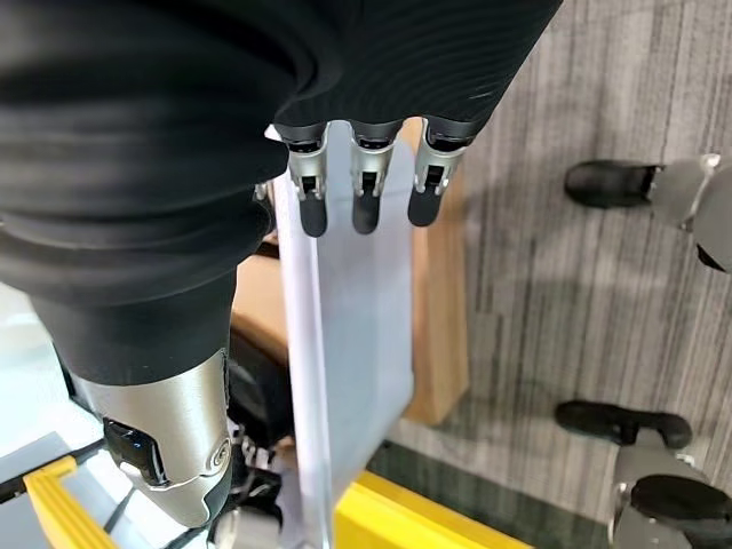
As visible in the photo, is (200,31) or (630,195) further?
(630,195)

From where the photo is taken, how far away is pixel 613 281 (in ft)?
1.904

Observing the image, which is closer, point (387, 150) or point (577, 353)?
point (387, 150)

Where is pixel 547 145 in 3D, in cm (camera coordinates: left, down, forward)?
(-32.8, -24.1, 59.3)

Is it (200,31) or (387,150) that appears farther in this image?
(387,150)

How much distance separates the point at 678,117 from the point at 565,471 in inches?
24.29

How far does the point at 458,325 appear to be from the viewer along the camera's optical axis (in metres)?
0.694

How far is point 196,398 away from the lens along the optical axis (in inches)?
3.28

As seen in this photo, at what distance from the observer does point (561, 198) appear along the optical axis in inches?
23.50

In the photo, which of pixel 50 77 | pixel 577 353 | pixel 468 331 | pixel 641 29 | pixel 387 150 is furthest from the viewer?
pixel 468 331

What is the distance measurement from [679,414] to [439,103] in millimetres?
738

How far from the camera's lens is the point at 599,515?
2.170 ft

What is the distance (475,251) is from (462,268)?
0.040 meters

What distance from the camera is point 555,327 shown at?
642mm

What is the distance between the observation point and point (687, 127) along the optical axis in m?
0.495

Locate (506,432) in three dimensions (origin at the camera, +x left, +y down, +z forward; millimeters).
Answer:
(-324, 288, 740)

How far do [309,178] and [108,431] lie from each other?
115mm

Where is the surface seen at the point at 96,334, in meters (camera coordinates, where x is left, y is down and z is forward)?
(0.045, 0.008, 0.065)

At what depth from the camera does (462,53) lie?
68 mm

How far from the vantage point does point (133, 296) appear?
0.058 m

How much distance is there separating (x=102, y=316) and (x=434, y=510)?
0.766 m

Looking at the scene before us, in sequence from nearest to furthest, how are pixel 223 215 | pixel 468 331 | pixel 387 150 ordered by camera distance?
1. pixel 223 215
2. pixel 387 150
3. pixel 468 331

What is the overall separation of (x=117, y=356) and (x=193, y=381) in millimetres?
17
